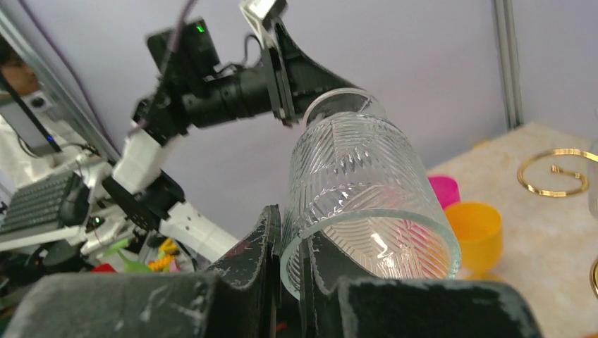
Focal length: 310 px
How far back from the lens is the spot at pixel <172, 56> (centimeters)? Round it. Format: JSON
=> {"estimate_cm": 33}
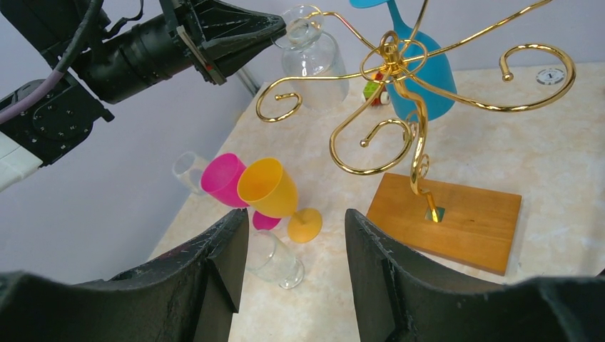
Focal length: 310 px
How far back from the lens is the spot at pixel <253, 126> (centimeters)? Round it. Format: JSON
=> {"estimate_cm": 87}
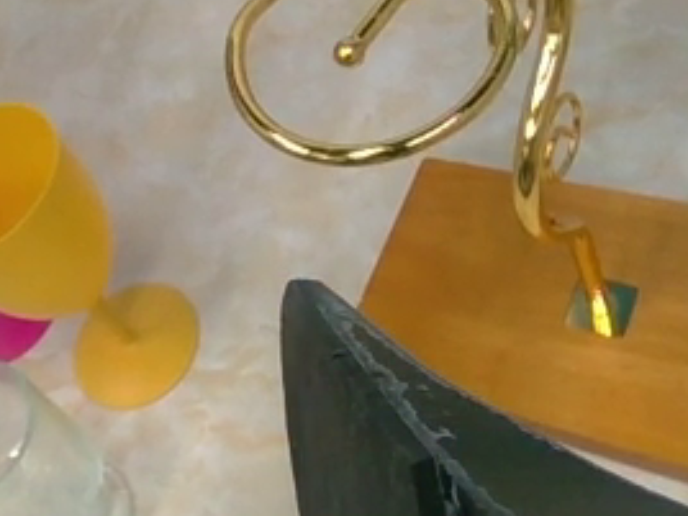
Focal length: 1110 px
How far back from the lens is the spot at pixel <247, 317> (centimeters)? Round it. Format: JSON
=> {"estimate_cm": 59}
